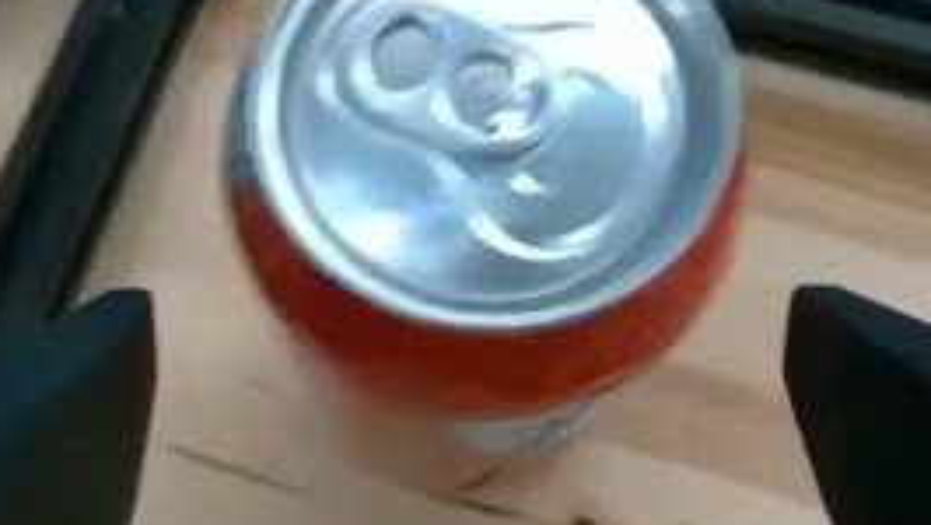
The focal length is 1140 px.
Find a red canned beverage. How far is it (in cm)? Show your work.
Position in the image: (491, 85)
Endpoints: (264, 40), (718, 274)
Span in the image = sqrt((718 - 264)^2 + (274 - 40)^2) = 511 px
Physical span ≈ 5.9 cm
Distance from the camera = focal length * physical span / span in the image = 1140 * 5.9 / 511 = 13.2 cm
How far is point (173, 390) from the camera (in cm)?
24.1
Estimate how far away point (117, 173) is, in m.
0.25
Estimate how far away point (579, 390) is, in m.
0.13
